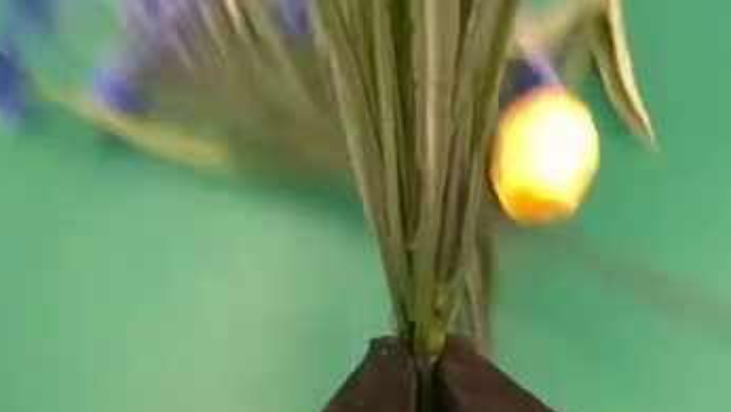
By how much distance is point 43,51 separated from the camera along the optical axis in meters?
0.301

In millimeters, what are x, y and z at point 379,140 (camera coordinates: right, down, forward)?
(2, -9, 102)

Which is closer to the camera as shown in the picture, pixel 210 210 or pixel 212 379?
pixel 212 379

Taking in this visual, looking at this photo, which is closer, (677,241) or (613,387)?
(613,387)

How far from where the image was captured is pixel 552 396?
247 mm

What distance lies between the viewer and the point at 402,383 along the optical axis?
8.6 centimetres

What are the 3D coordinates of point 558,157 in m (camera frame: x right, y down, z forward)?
(0.072, -0.018, 0.262)

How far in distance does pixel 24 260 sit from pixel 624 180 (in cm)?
24.8

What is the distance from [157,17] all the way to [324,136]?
10.1cm

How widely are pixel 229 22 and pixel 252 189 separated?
80 millimetres

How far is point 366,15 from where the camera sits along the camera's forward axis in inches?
3.92

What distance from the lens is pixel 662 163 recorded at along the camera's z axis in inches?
12.35

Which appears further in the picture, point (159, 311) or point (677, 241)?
point (677, 241)

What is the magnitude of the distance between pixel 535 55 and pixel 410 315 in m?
0.246

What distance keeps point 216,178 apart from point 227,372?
8.1 cm

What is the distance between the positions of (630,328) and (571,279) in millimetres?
29

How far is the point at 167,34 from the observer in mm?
302

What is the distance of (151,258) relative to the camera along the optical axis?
0.251 metres

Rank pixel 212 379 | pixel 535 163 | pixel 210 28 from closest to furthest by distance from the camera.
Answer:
pixel 212 379, pixel 535 163, pixel 210 28

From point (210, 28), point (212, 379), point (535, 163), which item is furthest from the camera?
point (210, 28)

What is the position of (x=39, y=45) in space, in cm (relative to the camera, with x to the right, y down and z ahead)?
(-14.6, -7.1, 30.2)

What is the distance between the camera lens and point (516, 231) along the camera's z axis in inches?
11.19

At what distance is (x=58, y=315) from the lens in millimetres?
235
